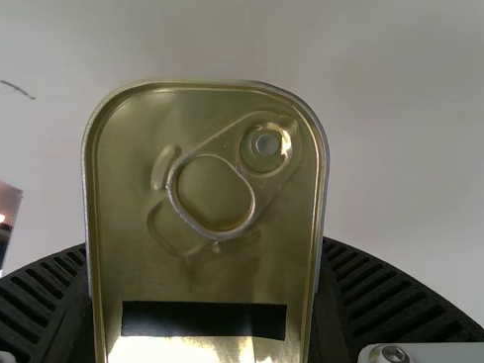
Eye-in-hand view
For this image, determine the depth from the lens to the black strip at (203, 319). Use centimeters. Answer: 9.2cm
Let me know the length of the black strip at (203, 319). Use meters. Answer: 0.039m
